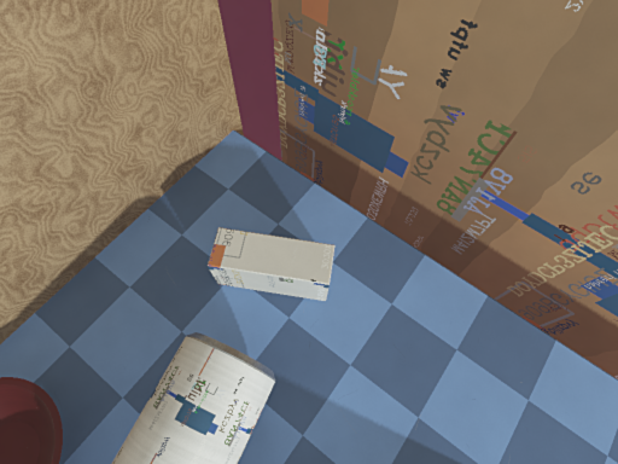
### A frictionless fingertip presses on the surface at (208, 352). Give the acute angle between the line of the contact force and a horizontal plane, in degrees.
77

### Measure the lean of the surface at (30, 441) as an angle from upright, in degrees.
90

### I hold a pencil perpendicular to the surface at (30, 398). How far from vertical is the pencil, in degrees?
50

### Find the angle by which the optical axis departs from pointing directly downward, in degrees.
26

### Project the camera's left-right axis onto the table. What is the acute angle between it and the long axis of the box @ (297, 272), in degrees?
9

